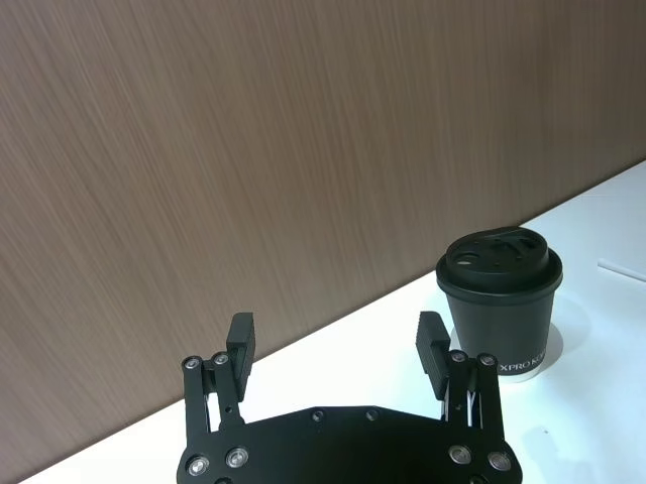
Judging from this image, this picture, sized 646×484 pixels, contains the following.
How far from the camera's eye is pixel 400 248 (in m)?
0.469

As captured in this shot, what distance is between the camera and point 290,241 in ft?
1.332

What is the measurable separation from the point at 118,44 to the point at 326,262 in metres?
0.269

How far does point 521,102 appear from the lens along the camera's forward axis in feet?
1.584

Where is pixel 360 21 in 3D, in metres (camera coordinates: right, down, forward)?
(0.036, -0.209, 0.370)

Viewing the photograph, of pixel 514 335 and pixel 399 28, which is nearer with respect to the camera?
pixel 514 335

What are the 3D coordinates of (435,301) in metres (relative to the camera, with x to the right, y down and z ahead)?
(0.125, 0.064, 0.437)

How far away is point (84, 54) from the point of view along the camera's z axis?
0.291 meters

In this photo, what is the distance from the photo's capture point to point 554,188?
21.79 inches

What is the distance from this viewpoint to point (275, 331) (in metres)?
0.429

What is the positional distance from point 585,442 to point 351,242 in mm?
264

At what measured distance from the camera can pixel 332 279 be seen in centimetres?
44.2

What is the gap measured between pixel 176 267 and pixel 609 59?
60.3cm

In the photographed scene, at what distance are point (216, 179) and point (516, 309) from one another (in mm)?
265

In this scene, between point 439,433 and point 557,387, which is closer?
point 439,433

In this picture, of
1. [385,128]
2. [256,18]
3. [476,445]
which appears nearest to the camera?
[476,445]

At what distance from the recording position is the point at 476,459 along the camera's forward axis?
11.1 cm

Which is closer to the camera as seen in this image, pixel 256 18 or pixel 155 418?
pixel 256 18

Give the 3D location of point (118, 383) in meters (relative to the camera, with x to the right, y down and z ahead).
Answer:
(-0.193, 0.133, 0.374)

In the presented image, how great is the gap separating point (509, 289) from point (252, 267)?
0.235m

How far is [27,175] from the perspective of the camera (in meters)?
0.298

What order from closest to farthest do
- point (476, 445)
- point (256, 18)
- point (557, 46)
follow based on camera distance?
point (476, 445) < point (256, 18) < point (557, 46)

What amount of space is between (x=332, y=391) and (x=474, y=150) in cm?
32.2
